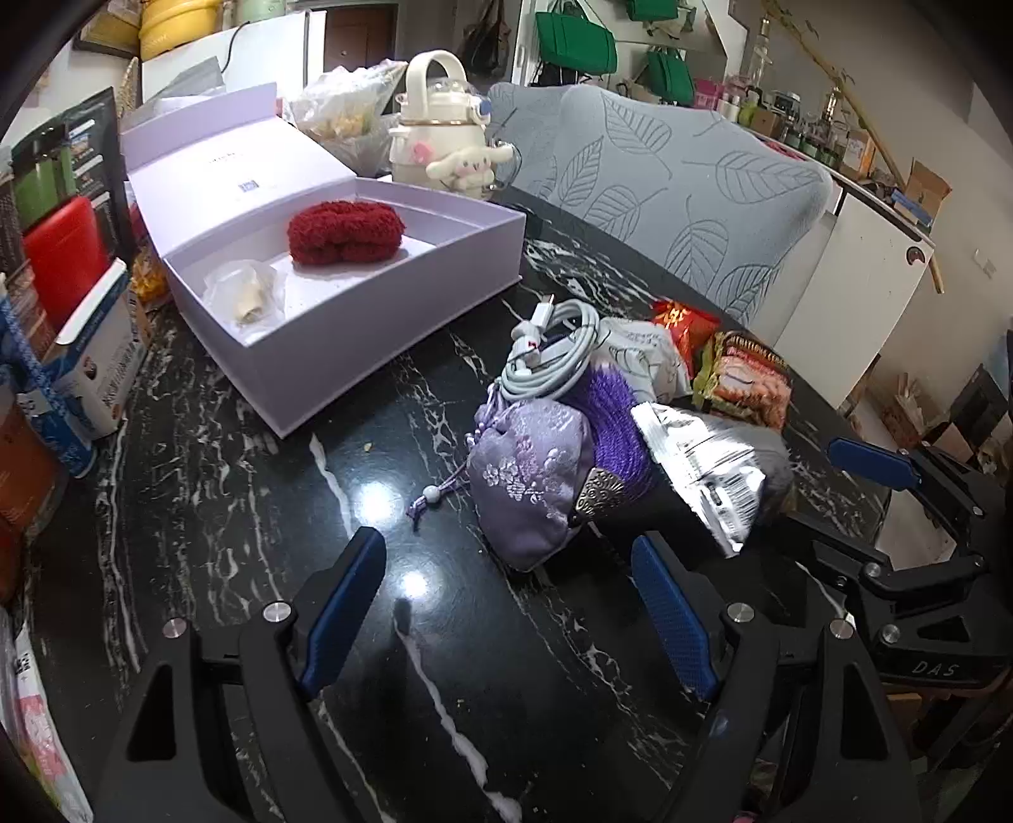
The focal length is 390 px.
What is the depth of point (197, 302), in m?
0.164
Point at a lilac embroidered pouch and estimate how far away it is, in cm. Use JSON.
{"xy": [532, 458], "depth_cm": 12.4}
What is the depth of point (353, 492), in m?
0.165
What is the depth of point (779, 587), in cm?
14.7
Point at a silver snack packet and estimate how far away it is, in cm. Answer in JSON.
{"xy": [729, 470], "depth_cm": 12.3}
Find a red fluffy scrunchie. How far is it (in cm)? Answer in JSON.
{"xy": [339, 230], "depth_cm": 26.0}
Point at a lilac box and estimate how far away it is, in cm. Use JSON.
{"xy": [220, 173], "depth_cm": 25.7}
